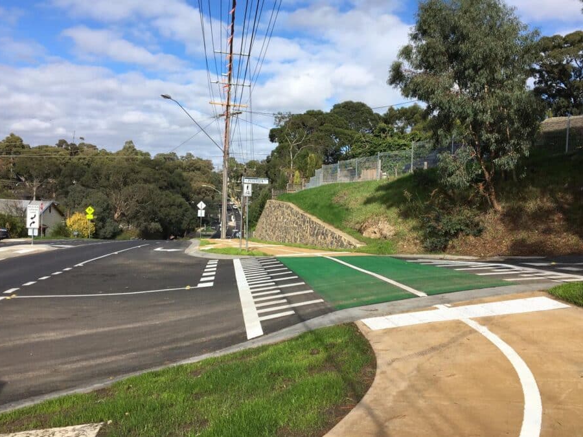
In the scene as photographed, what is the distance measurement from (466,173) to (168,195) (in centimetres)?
6576

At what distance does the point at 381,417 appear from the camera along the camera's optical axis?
4.25 meters

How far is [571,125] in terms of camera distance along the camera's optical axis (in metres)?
27.1

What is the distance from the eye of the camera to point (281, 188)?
51.2 metres

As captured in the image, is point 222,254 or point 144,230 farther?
point 144,230

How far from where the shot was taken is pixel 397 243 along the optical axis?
23404 mm

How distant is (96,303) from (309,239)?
2298 cm

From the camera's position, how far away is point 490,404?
436 centimetres

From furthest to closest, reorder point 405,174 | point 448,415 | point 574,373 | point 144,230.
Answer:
1. point 144,230
2. point 405,174
3. point 574,373
4. point 448,415

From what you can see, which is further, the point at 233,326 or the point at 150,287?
the point at 150,287

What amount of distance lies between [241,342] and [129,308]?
4003mm

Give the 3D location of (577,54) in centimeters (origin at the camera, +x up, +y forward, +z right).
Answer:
(1452, 4304, 2524)

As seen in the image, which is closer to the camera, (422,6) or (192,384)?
(192,384)

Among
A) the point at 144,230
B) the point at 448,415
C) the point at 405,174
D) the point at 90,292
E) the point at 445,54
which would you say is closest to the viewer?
the point at 448,415

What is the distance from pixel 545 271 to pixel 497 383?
8965mm

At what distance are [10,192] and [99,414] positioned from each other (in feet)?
276

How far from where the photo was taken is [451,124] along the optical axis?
20.2m

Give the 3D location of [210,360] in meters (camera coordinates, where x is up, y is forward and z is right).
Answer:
(-1.85, 6.41, -1.05)

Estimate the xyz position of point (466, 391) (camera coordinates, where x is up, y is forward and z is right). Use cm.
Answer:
(-165, 469, 167)

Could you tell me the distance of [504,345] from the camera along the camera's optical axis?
6000mm

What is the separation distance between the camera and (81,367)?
22.3 feet

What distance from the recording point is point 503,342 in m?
6.10

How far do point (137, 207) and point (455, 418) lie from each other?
71.9 metres
